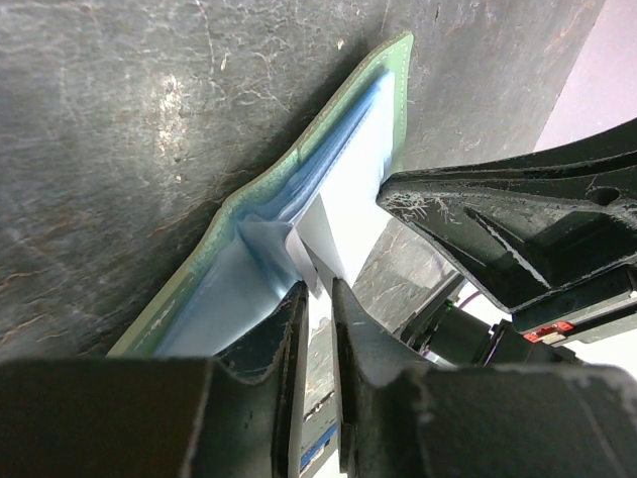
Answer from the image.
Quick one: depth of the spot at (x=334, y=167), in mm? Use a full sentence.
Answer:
From where the picture was taken, the spot at (x=334, y=167) is about 134 mm away.
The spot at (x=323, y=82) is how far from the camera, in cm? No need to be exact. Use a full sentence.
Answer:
The estimated depth of the spot at (x=323, y=82) from the camera is 12 cm.
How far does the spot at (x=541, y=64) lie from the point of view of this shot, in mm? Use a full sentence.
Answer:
From where the picture was taken, the spot at (x=541, y=64) is about 365 mm away.
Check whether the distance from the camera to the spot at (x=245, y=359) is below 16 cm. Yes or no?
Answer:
Yes
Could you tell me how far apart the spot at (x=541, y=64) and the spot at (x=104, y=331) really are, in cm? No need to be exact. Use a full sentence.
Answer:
The actual distance between the spot at (x=541, y=64) and the spot at (x=104, y=331) is close to 42 cm.
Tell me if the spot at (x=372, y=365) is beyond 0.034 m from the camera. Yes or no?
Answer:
Yes
